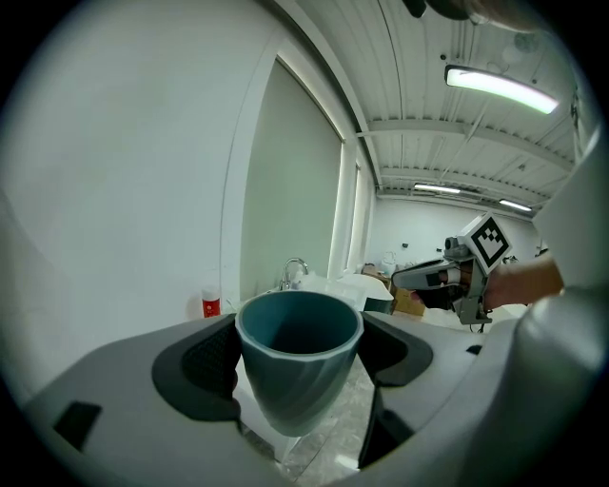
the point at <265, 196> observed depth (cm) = 83.8
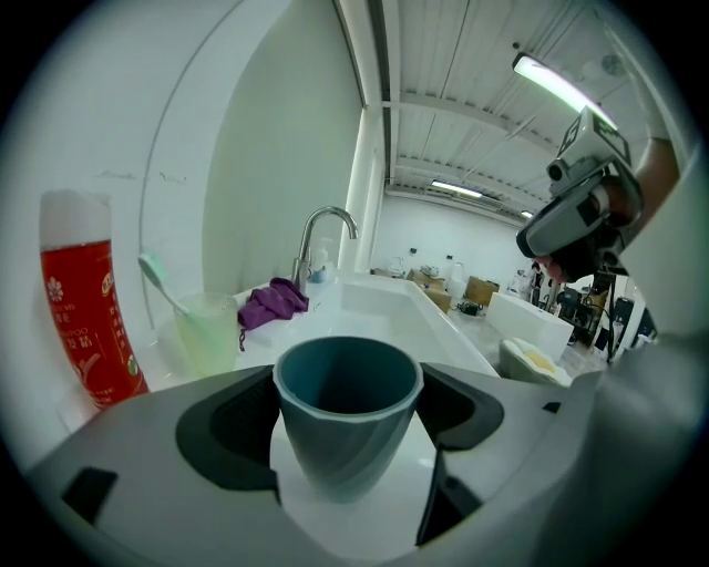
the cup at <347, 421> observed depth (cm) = 4.6
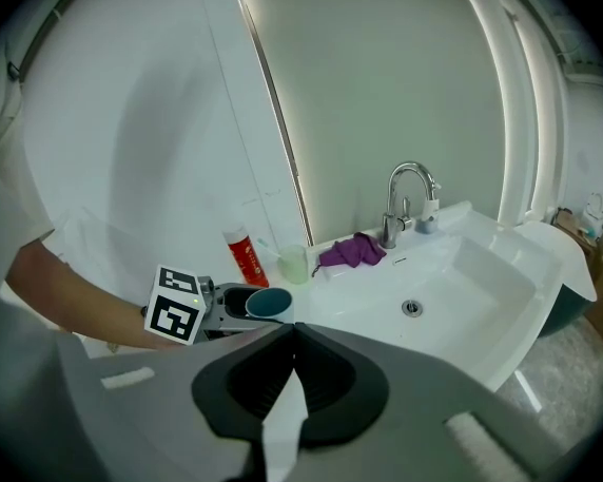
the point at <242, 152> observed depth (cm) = 36.3
